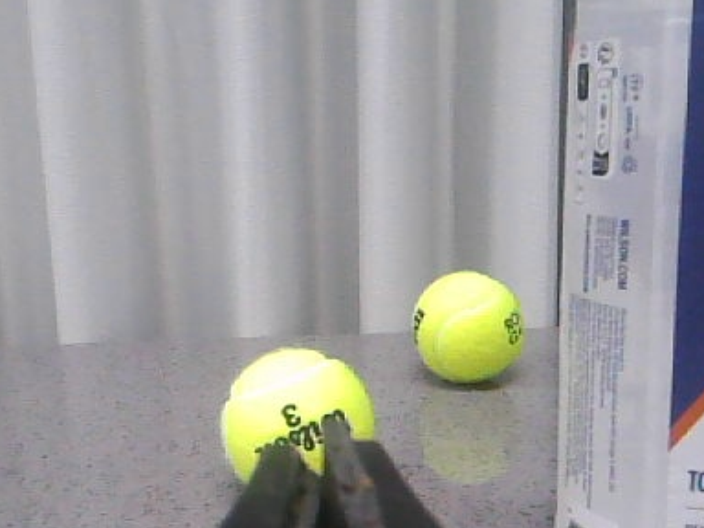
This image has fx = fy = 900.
distance camera the tennis ball located at (468, 319)
Measure in metres. Just the number.
Answer:
0.524
What width must the gripper clear to close on the tennis ball located at (468, 319)? Measure in metres. Just the number.
Answer:
0.064
